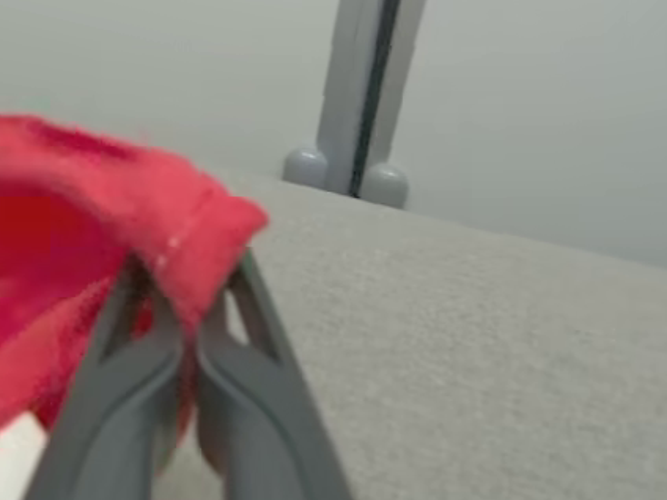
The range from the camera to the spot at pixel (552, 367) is 30 centimeters.
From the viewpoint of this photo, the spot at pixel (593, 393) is 29 centimeters away.
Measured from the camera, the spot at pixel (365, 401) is 26 centimeters away.
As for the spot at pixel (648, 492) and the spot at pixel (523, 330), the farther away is the spot at pixel (523, 330).
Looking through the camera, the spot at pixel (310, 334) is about 29 centimeters away.
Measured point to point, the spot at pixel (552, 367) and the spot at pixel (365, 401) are 8 centimeters apart.
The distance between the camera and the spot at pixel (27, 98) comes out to 71 centimeters.
